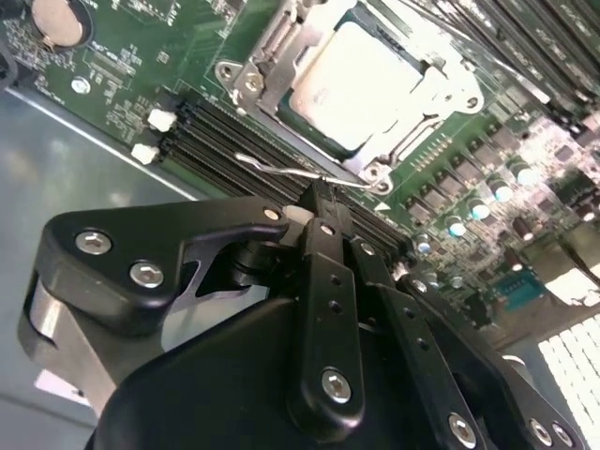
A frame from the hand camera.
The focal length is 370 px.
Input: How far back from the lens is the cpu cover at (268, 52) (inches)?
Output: In this image, the depth of the cpu cover at (268, 52) is roughly 6.0 inches.
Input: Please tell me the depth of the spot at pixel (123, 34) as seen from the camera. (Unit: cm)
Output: The depth of the spot at pixel (123, 34) is 15.7 centimetres.
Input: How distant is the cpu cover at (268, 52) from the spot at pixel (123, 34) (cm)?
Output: Between the spot at pixel (123, 34) and the cpu cover at (268, 52), the distance is 6.4 centimetres.
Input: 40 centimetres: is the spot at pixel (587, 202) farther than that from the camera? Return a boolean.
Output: false
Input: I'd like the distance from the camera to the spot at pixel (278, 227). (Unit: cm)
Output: The range from the camera to the spot at pixel (278, 227) is 10.9 centimetres.
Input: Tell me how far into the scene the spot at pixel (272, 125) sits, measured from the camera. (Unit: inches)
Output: From where the picture was taken, the spot at pixel (272, 125) is about 6.9 inches away.
